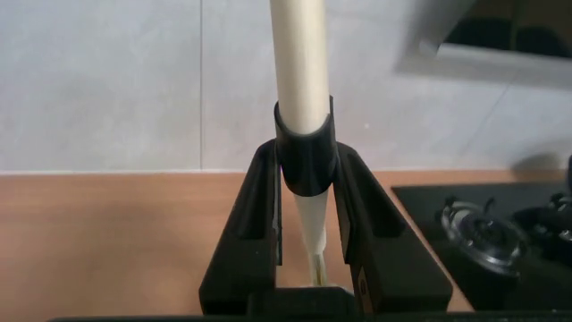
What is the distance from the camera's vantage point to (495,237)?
61.0 cm

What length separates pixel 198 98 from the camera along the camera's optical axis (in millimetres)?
637

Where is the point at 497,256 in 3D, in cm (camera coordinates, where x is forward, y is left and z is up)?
(57.1, -42.1, -18.6)

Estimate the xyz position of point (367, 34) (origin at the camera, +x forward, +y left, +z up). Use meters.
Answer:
(0.592, -0.166, 0.264)

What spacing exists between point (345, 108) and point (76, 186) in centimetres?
62.2

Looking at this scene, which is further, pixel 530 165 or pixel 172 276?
pixel 530 165

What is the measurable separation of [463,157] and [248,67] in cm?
70.1

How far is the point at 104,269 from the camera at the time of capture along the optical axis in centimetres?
48.9

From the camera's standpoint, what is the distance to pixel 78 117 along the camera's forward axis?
0.599 meters

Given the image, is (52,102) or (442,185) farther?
(442,185)

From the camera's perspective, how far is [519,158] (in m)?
0.918

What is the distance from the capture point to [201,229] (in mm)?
600

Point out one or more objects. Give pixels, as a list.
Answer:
- handle (300, 80)

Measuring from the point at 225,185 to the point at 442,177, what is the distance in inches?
24.63

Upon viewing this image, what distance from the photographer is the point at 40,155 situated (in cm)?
61.9

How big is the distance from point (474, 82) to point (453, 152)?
221 millimetres

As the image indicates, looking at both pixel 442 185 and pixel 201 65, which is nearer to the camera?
pixel 201 65

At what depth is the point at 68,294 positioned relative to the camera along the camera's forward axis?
0.447 metres
